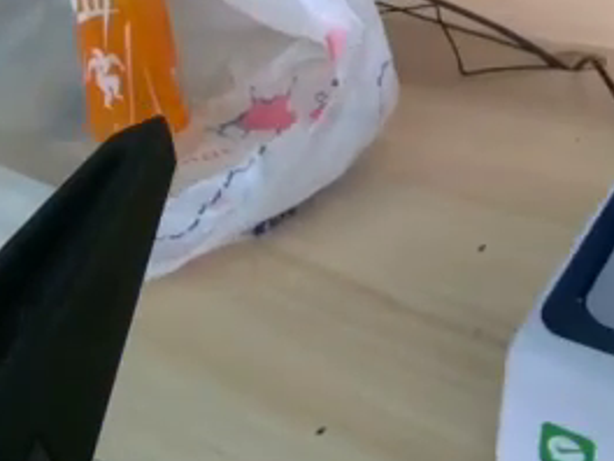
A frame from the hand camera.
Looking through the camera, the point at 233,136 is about 53cm away.
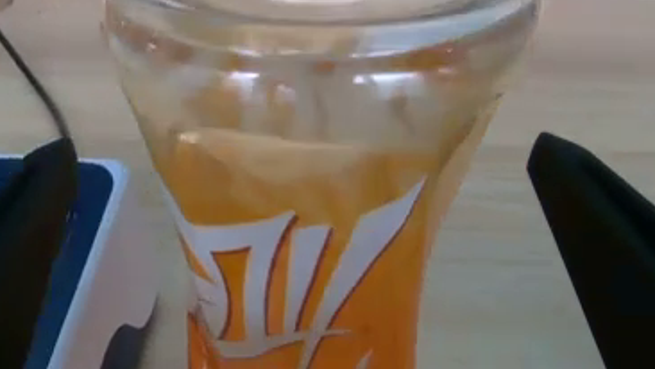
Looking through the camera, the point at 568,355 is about 22cm away.
